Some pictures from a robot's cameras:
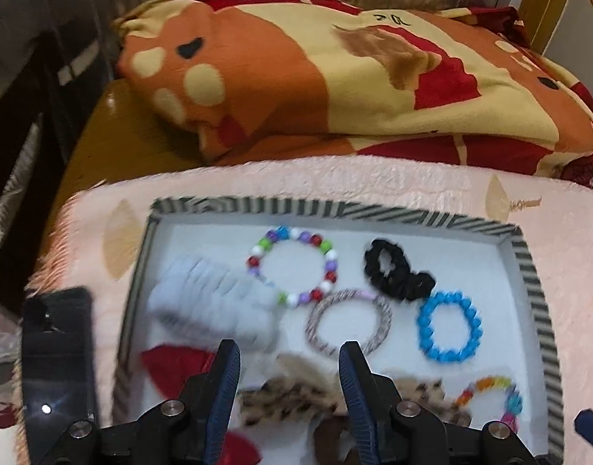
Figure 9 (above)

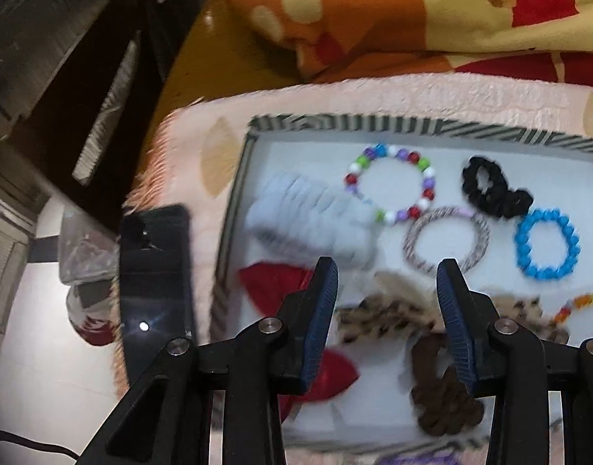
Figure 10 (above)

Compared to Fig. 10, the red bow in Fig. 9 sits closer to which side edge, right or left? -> left
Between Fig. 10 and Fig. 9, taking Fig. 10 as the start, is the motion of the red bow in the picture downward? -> yes
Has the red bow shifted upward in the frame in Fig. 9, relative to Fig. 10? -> no
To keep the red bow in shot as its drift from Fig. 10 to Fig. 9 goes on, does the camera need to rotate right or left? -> left
